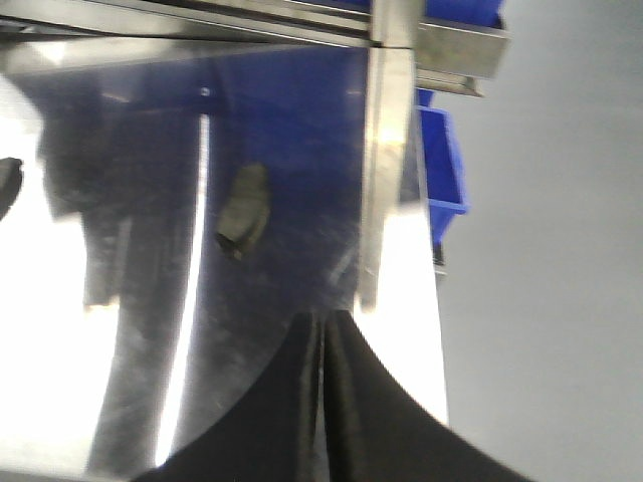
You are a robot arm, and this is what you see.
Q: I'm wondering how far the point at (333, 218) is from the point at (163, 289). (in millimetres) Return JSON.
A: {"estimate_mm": 160}
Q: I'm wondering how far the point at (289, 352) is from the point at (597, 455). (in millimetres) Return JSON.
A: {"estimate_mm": 1252}
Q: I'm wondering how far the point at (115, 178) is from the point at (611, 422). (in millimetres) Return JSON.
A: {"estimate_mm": 1176}
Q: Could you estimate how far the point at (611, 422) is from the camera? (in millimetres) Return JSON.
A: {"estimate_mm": 1133}
